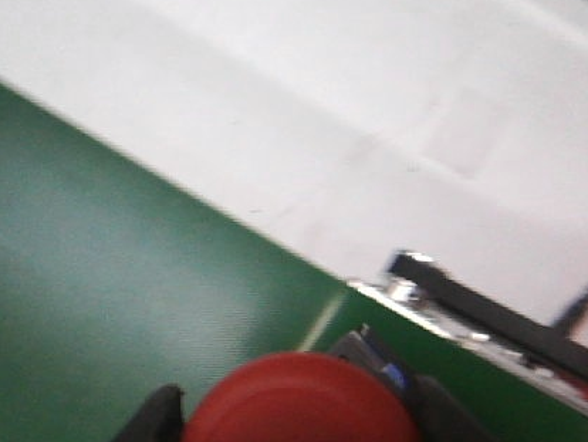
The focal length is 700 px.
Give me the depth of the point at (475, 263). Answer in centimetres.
Around 33.4 cm
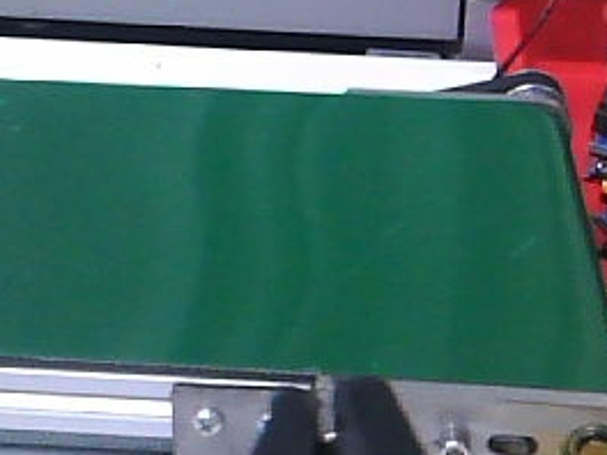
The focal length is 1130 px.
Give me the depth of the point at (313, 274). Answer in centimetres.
Around 30.6 cm
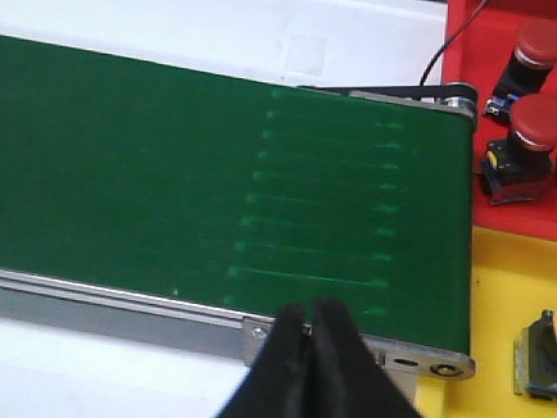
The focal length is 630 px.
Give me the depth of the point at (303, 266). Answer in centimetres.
Around 32.1 cm
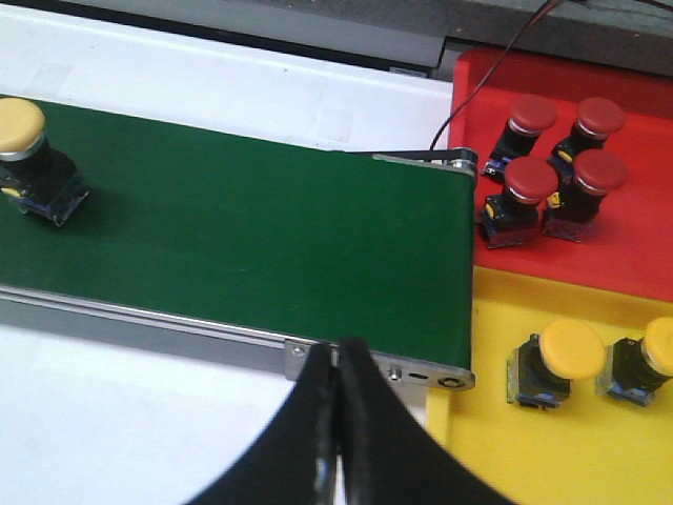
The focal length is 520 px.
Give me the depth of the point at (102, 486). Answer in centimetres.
Around 31.7 cm
